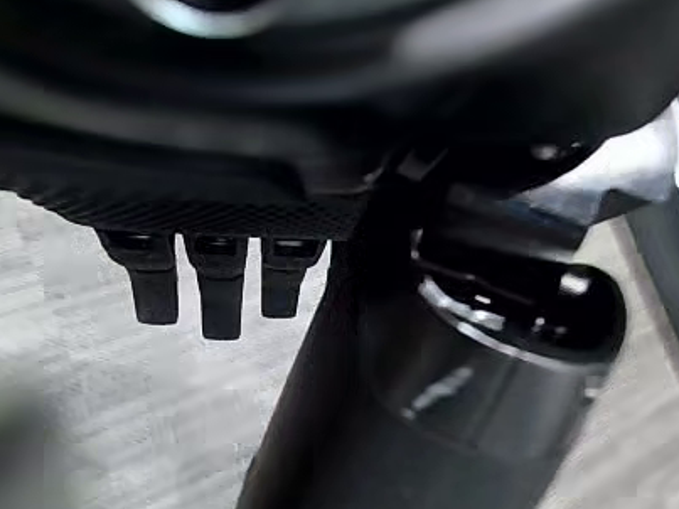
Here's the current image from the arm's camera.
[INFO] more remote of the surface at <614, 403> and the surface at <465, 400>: the surface at <614, 403>
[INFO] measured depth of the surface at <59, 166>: 65 mm
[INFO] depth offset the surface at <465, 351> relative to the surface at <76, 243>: -522 mm
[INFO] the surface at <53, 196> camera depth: 75 mm
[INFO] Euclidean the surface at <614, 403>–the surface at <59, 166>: 978 mm
